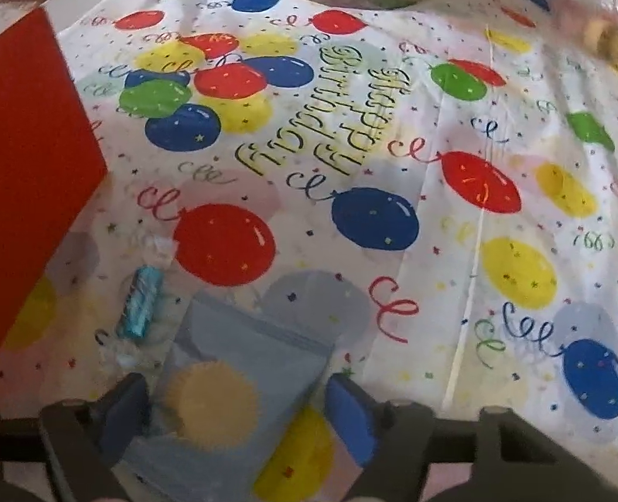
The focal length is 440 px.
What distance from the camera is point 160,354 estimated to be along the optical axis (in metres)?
0.164

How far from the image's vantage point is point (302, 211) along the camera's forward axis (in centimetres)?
21.2

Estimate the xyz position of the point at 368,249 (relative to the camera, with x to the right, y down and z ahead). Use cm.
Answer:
(2.8, -0.1, 20.1)

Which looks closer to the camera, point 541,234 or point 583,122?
point 541,234

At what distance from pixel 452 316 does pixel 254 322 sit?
0.283 ft

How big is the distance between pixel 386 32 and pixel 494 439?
0.328 metres

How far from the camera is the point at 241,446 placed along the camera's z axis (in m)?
0.135

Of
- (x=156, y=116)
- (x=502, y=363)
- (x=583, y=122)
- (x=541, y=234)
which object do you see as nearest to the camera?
(x=502, y=363)

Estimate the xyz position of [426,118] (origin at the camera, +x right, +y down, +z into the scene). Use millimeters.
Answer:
(76, -83, 260)

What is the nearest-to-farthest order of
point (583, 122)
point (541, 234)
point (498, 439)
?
1. point (498, 439)
2. point (541, 234)
3. point (583, 122)

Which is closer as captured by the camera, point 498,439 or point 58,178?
point 498,439

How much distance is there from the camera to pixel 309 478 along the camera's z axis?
0.465 feet

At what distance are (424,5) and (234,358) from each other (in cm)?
38.1

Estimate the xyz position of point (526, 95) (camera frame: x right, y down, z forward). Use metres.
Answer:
(0.171, -0.120, 0.291)

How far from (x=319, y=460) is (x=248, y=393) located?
37mm

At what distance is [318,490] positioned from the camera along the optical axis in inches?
5.50

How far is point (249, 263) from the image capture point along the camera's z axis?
0.194 meters

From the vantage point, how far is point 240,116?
25.3 cm

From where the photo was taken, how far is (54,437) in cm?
6.7

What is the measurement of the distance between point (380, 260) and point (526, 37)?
32.8 centimetres

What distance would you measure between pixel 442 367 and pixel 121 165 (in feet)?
0.641

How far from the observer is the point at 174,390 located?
142mm
